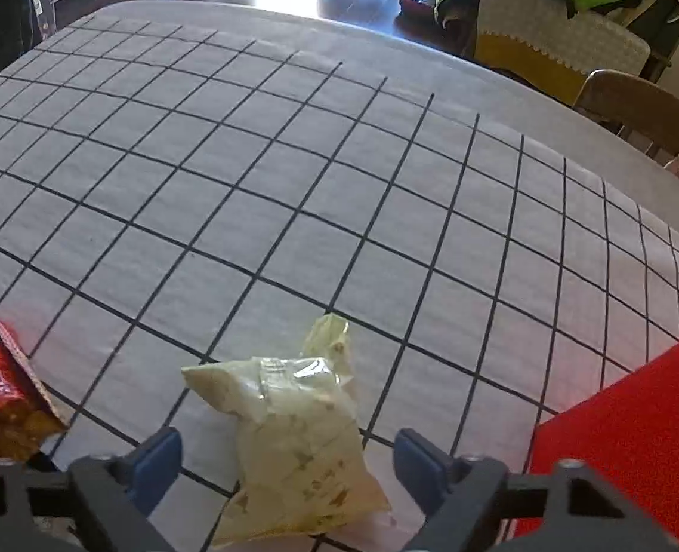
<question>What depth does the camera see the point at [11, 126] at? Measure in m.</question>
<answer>Approximately 0.247 meters.</answer>
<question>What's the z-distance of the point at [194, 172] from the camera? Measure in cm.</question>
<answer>The camera is 23.7 centimeters from the point at [194, 172].</answer>
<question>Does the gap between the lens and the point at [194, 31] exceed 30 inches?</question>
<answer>no</answer>
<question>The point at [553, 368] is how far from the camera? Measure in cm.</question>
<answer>Its depth is about 20.6 centimeters.</answer>
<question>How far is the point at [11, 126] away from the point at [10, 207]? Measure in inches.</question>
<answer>The distance is about 3.6 inches.</answer>
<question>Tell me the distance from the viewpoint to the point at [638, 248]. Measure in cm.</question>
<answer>27.3 centimeters from the camera.</answer>
